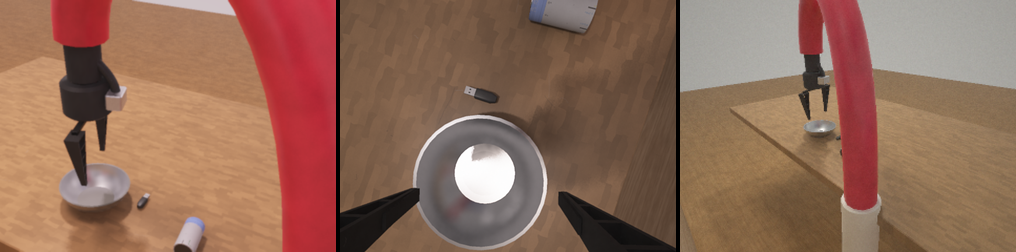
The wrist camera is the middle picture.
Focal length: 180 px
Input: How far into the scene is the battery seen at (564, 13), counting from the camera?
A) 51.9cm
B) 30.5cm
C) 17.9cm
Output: C)
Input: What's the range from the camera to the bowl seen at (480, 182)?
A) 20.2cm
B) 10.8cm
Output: A)
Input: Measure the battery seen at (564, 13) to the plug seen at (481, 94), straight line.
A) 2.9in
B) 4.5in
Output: B)
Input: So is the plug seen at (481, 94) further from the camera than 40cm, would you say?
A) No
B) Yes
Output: A)
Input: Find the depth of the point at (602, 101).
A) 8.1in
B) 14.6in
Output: A)
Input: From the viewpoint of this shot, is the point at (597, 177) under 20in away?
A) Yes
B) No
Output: A)
